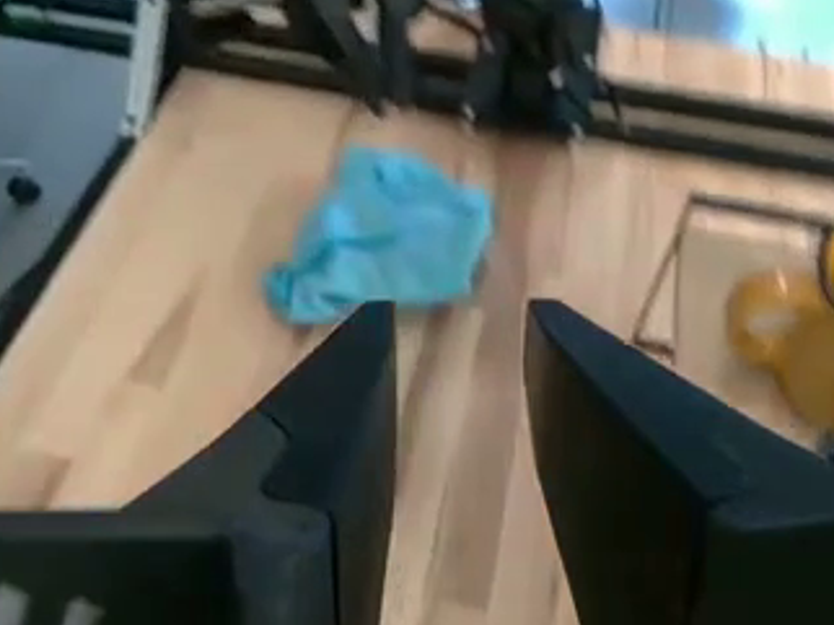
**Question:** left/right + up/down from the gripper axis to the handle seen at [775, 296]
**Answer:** You'd move 0.195 m to the right and 0.155 m down.

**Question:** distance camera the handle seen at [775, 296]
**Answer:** Approximately 0.448 m.

